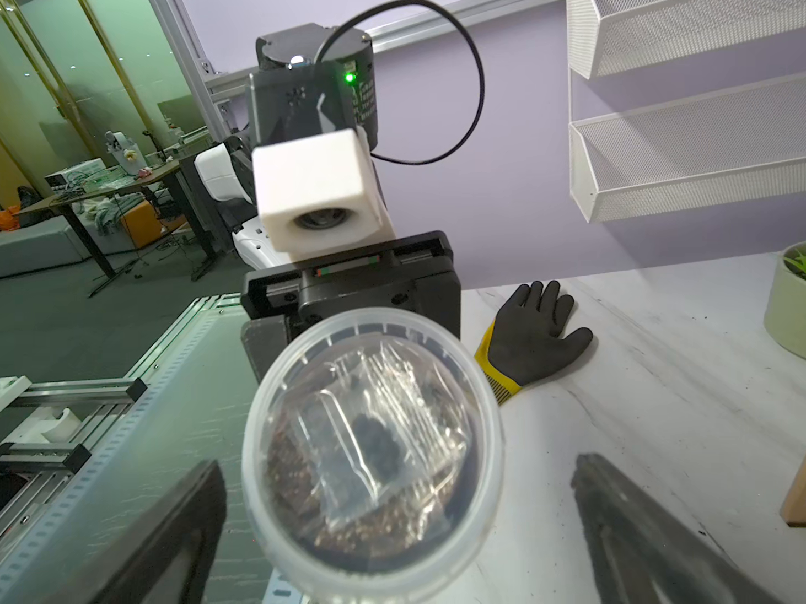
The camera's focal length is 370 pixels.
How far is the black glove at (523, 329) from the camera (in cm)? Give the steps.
Actual size: about 13.2 cm
Endpoints: (507, 299), (551, 377)
Apparent size = sqrt((551 - 507)^2 + (377 - 299)^2) = 90 px
Distance = focal length * actual size / apparent size = 370 * 13.2 / 90 = 54.3 cm
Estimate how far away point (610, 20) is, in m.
0.350
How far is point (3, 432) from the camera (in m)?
0.713
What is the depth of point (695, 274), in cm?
55.3
